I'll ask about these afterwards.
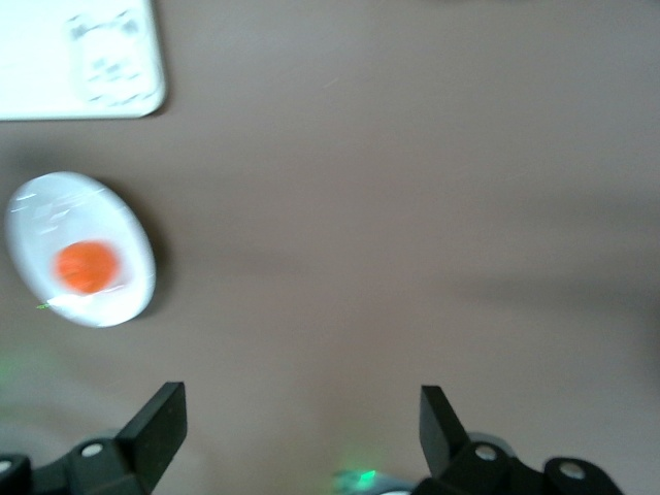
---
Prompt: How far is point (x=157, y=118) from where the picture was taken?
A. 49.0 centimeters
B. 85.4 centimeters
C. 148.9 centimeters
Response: A

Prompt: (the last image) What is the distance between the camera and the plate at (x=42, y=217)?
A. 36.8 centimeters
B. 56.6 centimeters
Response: B

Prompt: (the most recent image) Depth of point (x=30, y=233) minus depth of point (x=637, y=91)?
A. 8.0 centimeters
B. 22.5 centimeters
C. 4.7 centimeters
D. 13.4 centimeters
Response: B

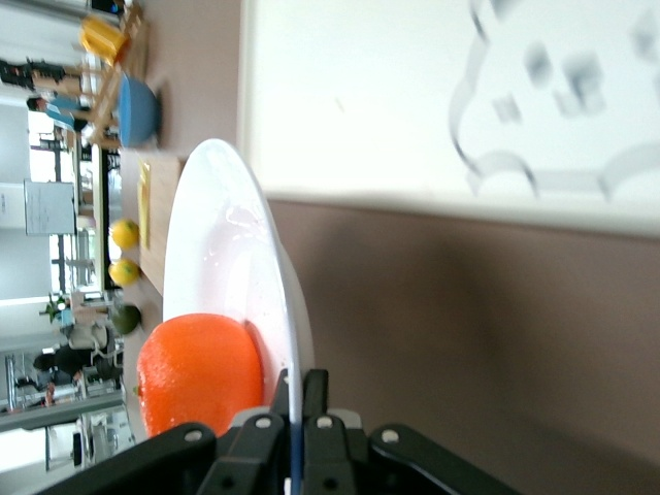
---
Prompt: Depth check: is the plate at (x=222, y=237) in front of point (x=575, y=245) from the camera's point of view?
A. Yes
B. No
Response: B

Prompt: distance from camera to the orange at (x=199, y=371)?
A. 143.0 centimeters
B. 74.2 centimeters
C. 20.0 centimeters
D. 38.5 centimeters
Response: C

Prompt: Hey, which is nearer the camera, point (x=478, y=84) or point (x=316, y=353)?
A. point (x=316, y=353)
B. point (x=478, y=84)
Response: B

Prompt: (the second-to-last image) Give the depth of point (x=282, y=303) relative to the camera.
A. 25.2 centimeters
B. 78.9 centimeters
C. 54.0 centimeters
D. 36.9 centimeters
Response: C

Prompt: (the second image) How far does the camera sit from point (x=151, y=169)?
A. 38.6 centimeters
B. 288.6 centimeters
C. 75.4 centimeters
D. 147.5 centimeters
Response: C

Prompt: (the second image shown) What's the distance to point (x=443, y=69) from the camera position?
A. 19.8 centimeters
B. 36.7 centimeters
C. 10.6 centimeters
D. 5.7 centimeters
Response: A

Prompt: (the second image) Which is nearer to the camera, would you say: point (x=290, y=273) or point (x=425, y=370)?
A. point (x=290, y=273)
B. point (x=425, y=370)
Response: A

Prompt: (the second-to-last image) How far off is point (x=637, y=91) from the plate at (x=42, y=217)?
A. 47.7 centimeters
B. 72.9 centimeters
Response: B

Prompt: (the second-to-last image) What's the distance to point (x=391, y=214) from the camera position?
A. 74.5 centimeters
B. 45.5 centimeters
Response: B

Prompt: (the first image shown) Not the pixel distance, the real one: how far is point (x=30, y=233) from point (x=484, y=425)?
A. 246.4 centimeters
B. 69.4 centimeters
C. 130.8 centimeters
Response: B

